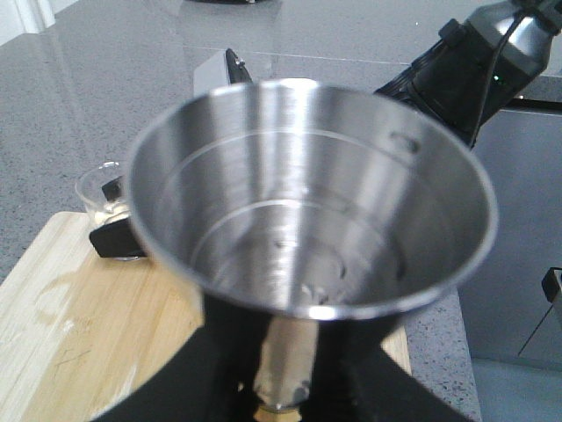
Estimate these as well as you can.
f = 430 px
- camera-to-spot at pixel (x=355, y=112) distance (centimetres): 9.9
- the spot at pixel (x=318, y=248) range from camera (centimetres): 11.9
- the spot at pixel (x=522, y=149) vs the spot at pixel (x=426, y=251) nearer: spot at pixel (x=426, y=251)
